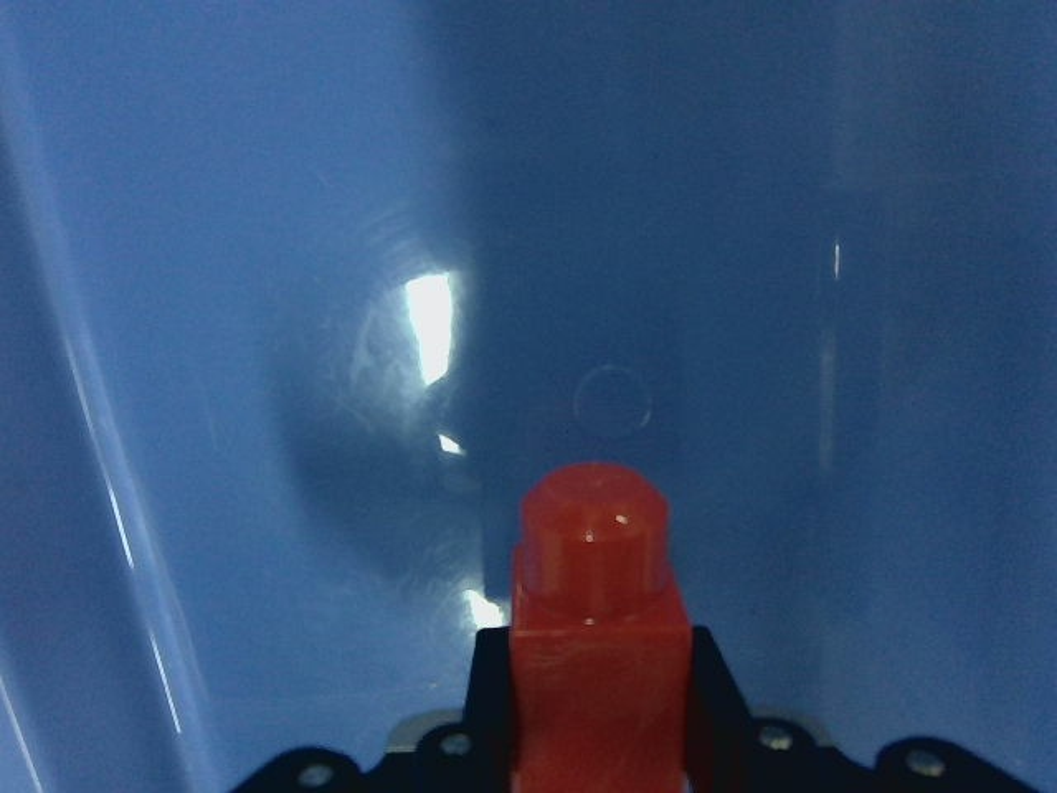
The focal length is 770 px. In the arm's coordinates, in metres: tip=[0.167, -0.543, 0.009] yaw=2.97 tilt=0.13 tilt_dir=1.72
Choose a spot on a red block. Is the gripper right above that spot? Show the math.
Red block: at (595, 663)
Where the gripper would land: (585, 639)
Gap right in the image ≈ -0.002 m
Gap up in the image ≈ 0.019 m, ignoring height (the point only appears below the landing spot because of the viewpoint)
Image right, in the arm's axes = (cos(yaw), sin(yaw)) = (cos(2.97), sin(2.97)) = (-0.985, 0.171)
Image up, in the arm's axes = (-sin(yaw), cos(yaw)) = (-0.171, -0.985)
Move = gap right × image right + gap up × image up = -0.002 × (-0.985, 0.171) + 0.019 × (-0.171, -0.985) = (-0.001, -0.019) m
Goal = tip + move = (0.167, -0.543) + (-0.001, -0.019) = (0.166, -0.562) m
Distance to move = √((-0.001)² + (-0.019)²) = 0.019 m
Lined up (within 0.02 m)? 0.019 < 0.02, so yes
